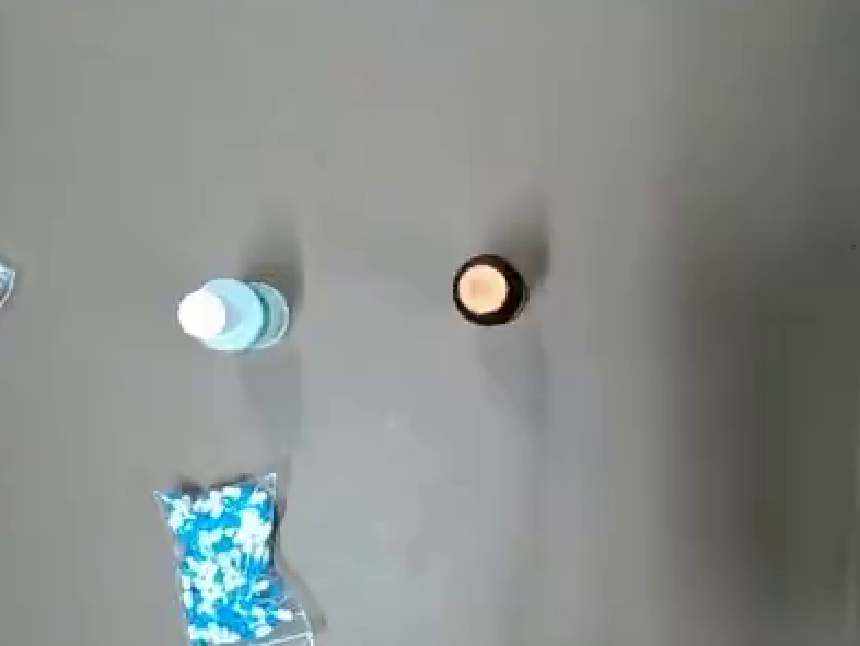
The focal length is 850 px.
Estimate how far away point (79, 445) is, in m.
0.61
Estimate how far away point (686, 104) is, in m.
0.58
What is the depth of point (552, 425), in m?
0.61
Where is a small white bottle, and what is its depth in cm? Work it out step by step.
Pixel: (230, 316)
Opposite edges: (234, 281), (234, 351)
Apparent size = 351 − 281 = 70 px
Actual size ≈ 4.4 cm
Distance = focal length × actual size ÷ apparent size = 850 × 4.4 ÷ 70 = 53.4 cm
